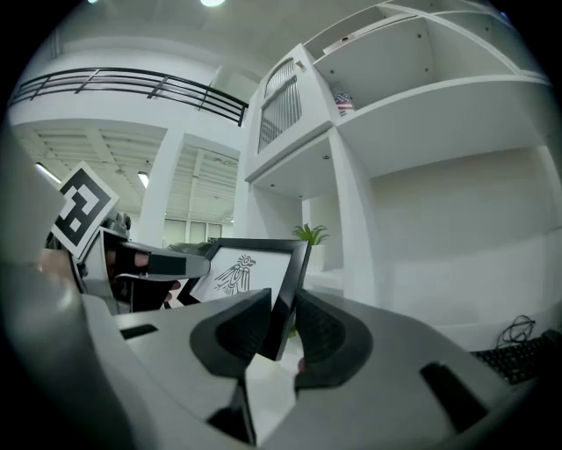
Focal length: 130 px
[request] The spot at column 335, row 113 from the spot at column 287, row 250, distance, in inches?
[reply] My estimate is 11.1 inches.
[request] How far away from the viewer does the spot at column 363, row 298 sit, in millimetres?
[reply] 170 millimetres.
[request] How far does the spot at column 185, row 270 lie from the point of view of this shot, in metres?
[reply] Maybe 0.119 metres.
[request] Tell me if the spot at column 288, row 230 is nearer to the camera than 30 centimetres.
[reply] No.
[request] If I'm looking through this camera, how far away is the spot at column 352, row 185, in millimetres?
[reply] Somewhere near 190 millimetres.
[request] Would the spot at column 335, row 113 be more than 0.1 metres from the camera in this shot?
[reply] Yes.
